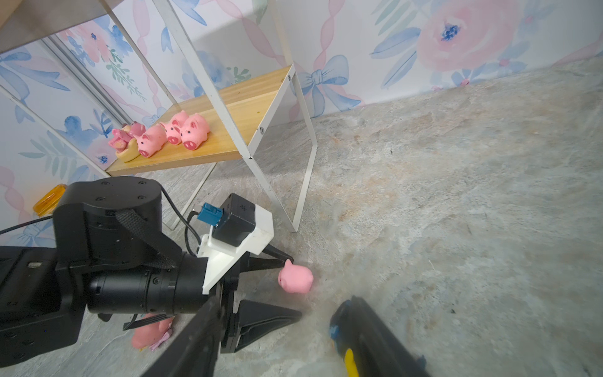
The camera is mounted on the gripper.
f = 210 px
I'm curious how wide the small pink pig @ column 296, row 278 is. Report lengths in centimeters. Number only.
4.1
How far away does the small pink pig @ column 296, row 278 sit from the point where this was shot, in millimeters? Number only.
254
